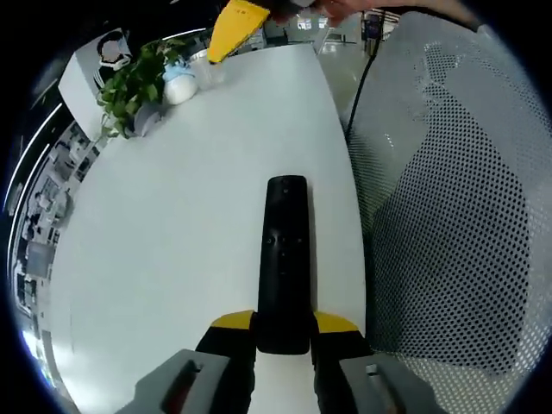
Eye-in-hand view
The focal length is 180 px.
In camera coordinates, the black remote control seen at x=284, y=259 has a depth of 4.7 inches.
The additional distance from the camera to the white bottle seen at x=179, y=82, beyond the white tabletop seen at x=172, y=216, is 6.8 inches.
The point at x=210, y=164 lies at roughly 8.9 inches from the camera.
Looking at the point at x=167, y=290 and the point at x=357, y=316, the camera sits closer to the point at x=357, y=316.
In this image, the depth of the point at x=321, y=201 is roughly 6.7 inches.
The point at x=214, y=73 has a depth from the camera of 15.5 inches.
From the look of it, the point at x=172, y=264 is 6.5 inches from the camera.
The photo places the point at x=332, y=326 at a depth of 3.2 inches.
